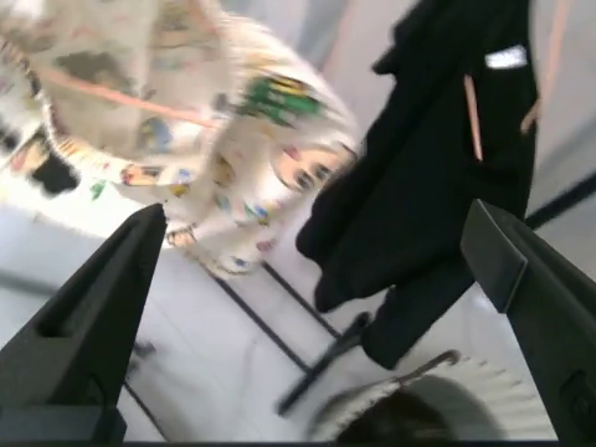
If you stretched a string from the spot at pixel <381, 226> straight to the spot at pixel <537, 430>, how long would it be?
approx 62.9 cm
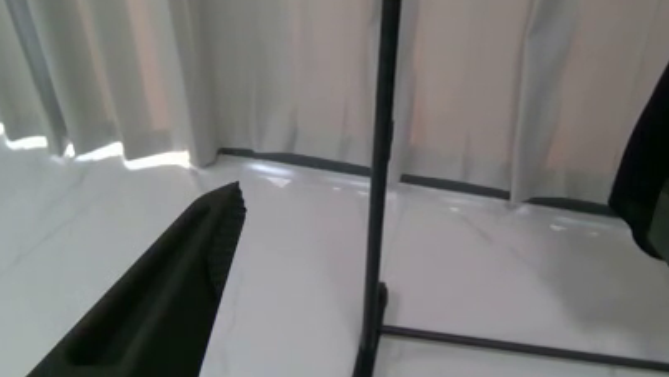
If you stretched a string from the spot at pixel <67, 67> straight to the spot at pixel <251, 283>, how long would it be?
approx 85.2 cm
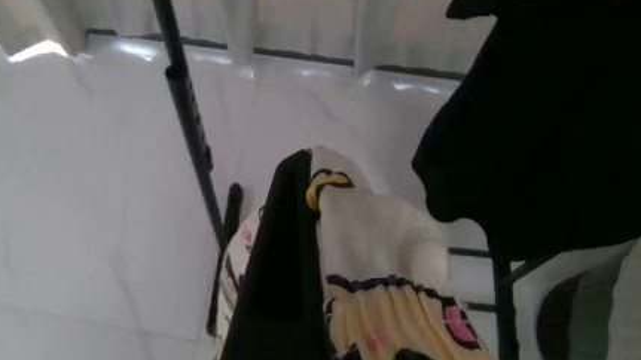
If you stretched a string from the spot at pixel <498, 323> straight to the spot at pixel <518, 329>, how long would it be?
approx 5.8 cm
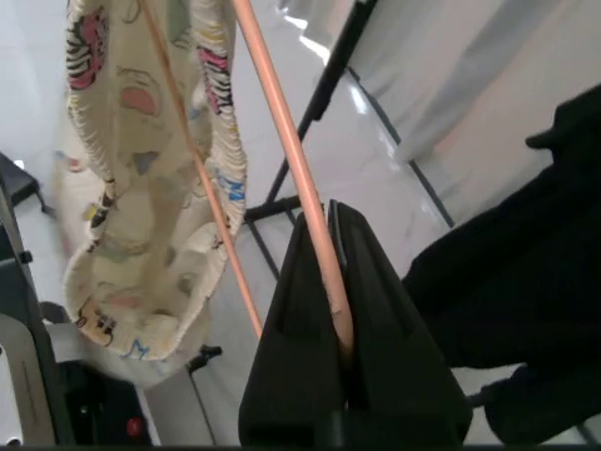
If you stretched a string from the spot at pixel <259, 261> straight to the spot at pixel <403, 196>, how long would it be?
approx 67.1 cm
